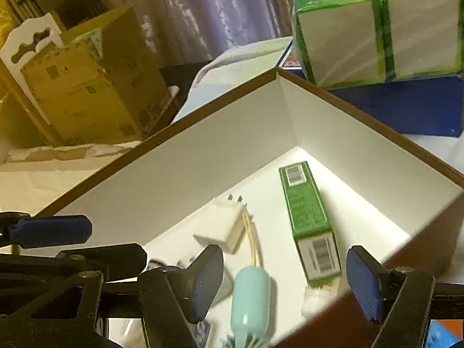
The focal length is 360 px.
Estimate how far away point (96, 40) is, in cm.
91.5
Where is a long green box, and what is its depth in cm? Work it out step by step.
Location: (311, 225)
Opposite edges: (291, 228), (328, 218)
Size in the image = sqrt((328 - 291)**2 + (228 - 218)**2) = 38 px
Physical size ~ 2.8 cm
Distance from the camera = focal length * physical size / size in the image = 360 * 2.8 / 38 = 26.5 cm
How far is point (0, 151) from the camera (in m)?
1.233
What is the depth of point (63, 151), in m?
1.129
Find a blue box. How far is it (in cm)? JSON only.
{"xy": [416, 105], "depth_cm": 38.6}
